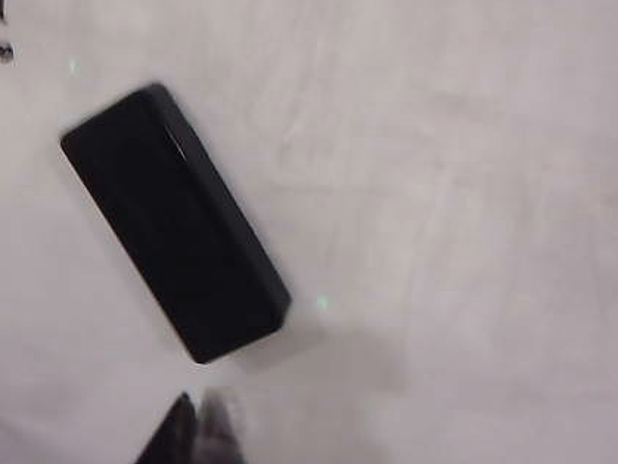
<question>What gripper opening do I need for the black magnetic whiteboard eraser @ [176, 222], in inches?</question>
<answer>about 2.1 in</answer>
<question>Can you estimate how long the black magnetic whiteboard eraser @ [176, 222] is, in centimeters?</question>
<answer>about 12.2 cm</answer>
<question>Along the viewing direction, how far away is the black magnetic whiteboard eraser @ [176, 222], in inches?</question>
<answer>about 11.6 in</answer>
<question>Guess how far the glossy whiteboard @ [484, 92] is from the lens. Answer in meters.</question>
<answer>about 0.280 m</answer>
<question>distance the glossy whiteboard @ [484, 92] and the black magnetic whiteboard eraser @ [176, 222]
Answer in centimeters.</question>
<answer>about 14.2 cm</answer>
